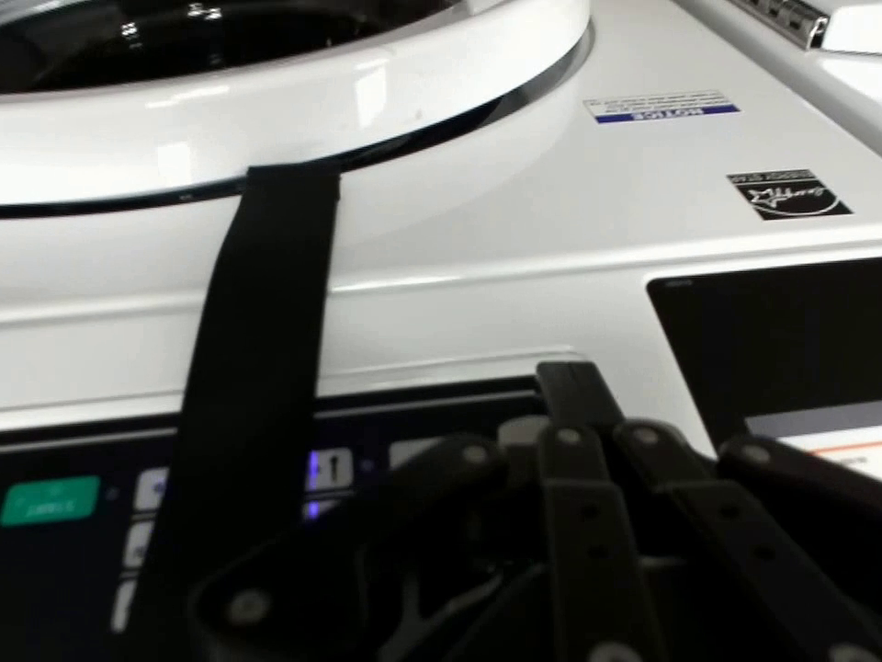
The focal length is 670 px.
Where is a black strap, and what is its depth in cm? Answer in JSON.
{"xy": [254, 298], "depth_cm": 21.9}
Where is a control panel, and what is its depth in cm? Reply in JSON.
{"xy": [47, 581], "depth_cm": 16.5}
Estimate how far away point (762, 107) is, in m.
0.332
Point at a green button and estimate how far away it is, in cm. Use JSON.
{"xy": [47, 500], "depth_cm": 17.8}
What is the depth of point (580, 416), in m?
0.138
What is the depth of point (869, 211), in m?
0.257
